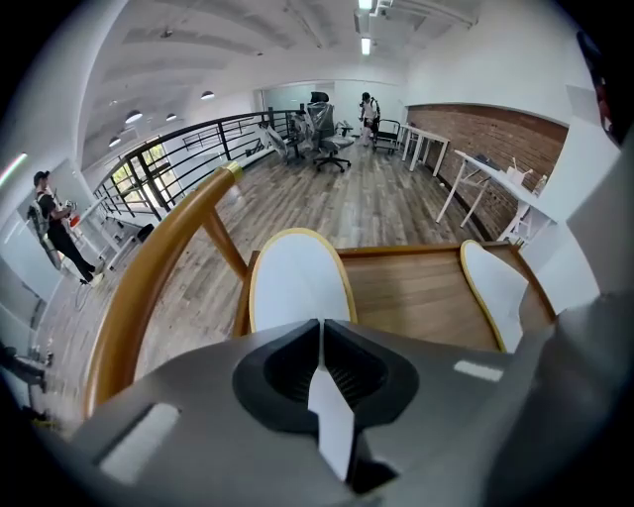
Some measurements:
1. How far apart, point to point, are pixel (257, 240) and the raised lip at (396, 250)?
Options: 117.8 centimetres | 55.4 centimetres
117.8 centimetres
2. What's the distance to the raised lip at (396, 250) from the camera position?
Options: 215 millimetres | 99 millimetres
215 millimetres
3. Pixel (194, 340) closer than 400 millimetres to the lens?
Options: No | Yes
No
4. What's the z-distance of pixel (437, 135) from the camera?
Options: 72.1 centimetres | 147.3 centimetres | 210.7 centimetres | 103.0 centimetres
210.7 centimetres
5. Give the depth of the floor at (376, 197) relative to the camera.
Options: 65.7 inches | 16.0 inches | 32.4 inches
65.7 inches
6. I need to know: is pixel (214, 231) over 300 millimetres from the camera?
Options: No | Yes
No
